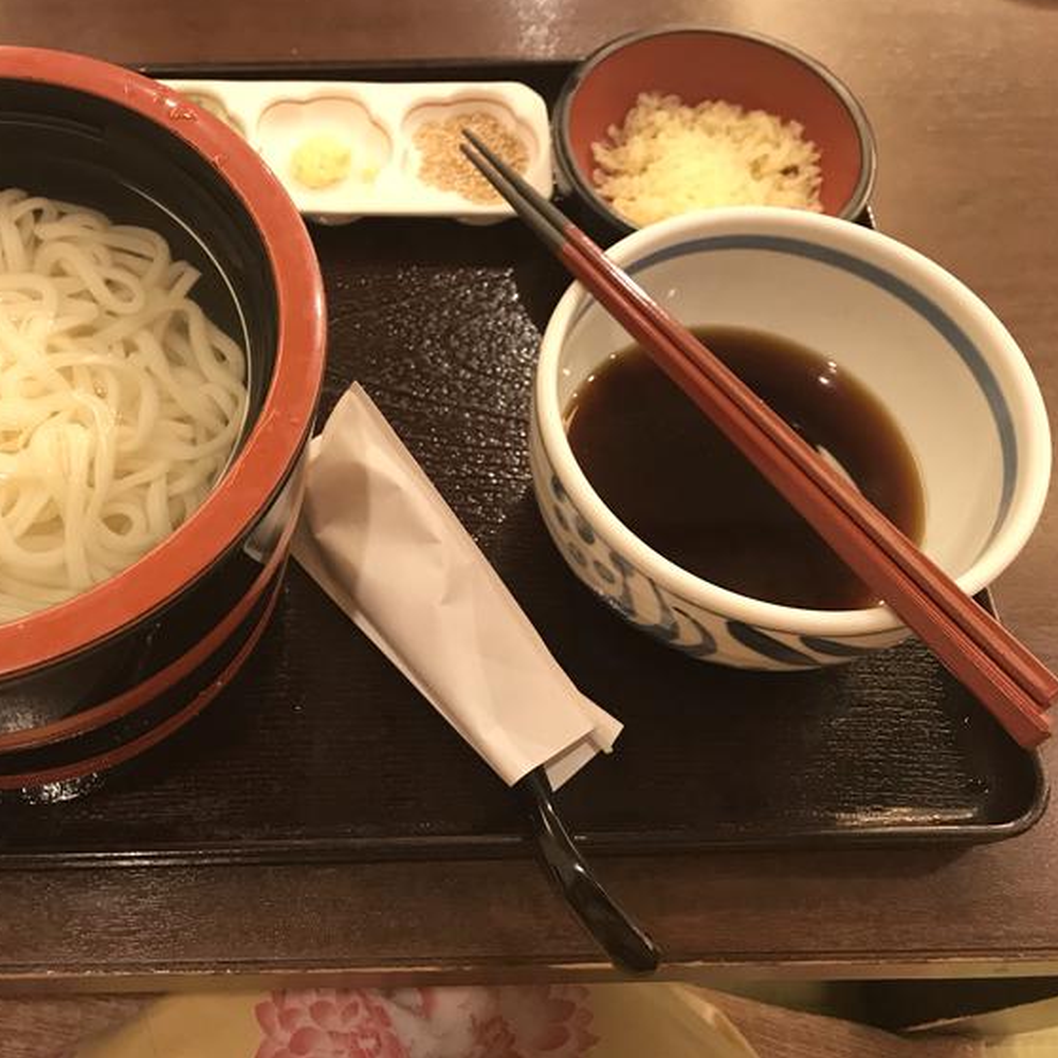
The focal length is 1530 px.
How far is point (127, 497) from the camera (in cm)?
38.8
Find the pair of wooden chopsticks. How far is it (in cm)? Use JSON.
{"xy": [804, 478], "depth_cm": 38.3}
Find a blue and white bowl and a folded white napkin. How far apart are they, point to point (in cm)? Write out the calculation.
Blue and white bowl: at (876, 346), depth ~ 42.8 cm
Folded white napkin: at (435, 601), depth ~ 41.1 cm
Offset across the image ~ 14.3 cm
Depth offset = 42.8 - 41.1 = 1.7 cm
Straight-line distance = sqrt(offset across the image**2 + depth offset**2) = sqrt(14.3**2 + 1.7**2) = 14.4 cm
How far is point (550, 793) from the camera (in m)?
0.40
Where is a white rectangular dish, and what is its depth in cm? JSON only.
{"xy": [380, 141], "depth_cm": 52.7}
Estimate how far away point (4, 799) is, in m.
0.40
